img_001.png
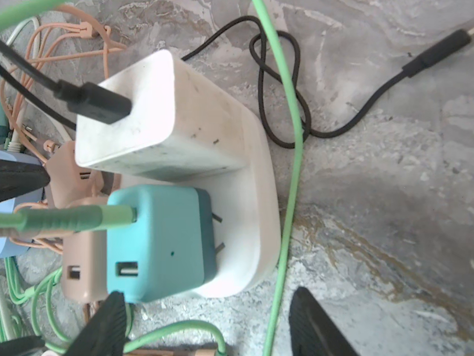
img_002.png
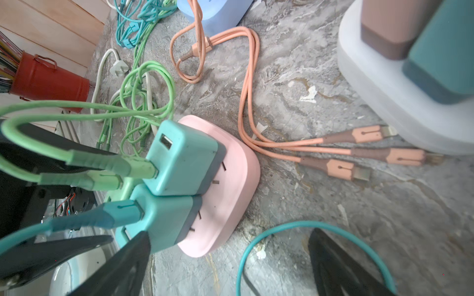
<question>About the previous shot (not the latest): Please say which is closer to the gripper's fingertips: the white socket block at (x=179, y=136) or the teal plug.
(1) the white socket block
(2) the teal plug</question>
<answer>(2) the teal plug</answer>
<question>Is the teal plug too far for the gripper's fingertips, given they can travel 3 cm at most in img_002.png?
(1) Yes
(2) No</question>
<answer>(1) Yes</answer>
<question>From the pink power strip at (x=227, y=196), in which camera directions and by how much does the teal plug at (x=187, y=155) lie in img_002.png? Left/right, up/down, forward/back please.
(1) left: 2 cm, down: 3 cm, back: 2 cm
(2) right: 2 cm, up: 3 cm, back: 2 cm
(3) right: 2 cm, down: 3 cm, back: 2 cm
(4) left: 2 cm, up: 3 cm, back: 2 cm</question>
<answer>(4) left: 2 cm, up: 3 cm, back: 2 cm</answer>
